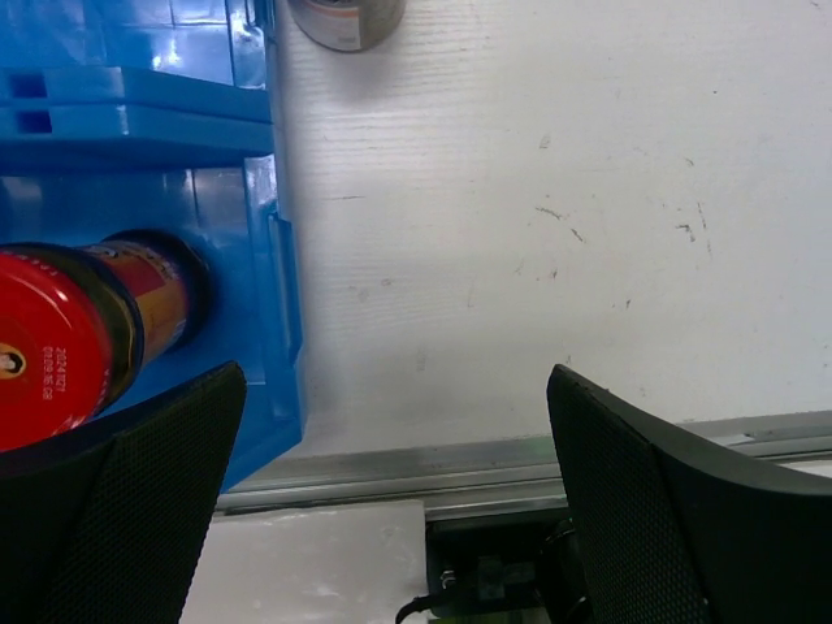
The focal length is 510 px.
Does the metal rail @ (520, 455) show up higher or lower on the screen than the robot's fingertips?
Lower.

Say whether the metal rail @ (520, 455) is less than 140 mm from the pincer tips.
No.

